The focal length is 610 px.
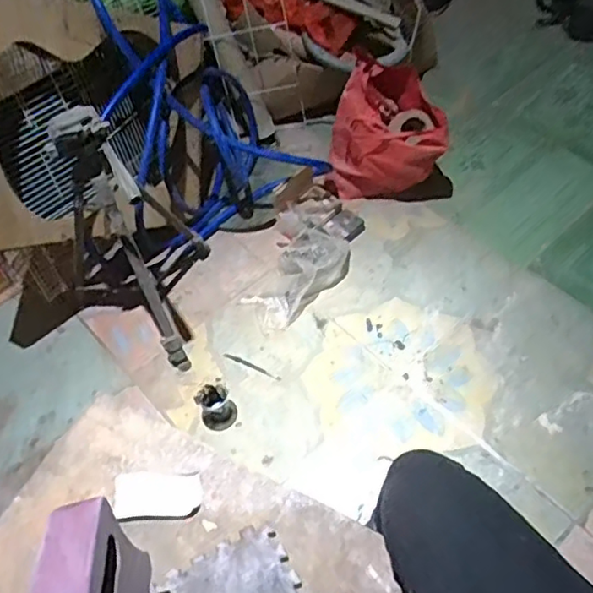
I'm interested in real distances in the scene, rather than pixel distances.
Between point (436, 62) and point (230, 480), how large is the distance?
1430mm

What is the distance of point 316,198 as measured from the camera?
1453 millimetres

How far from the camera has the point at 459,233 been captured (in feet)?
4.616

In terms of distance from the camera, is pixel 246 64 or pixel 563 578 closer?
pixel 563 578

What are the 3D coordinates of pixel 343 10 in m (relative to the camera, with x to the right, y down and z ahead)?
(0.120, -0.731, 1.570)

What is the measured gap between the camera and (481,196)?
4.691 ft

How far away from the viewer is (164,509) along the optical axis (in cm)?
70.4

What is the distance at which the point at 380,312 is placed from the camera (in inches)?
52.00

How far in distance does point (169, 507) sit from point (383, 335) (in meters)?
0.694

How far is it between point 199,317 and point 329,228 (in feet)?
1.181

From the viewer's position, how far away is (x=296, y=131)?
160.7cm

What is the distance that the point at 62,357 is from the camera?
1.321m

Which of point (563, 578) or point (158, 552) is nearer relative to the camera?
point (563, 578)

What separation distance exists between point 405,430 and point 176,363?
48.1cm

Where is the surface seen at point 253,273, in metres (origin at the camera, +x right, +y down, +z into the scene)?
(-0.097, -0.053, 1.390)

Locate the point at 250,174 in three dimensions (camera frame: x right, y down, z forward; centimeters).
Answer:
(-11.5, -30.4, 153.0)

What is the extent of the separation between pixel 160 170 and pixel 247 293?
0.326 m

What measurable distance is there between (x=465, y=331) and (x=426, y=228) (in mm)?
271

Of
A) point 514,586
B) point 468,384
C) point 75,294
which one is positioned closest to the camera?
point 514,586

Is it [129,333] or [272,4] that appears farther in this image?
[272,4]

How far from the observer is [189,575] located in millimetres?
658

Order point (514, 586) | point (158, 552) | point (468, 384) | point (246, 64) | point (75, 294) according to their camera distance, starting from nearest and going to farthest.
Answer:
point (514, 586)
point (158, 552)
point (468, 384)
point (75, 294)
point (246, 64)

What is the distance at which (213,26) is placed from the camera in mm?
1407
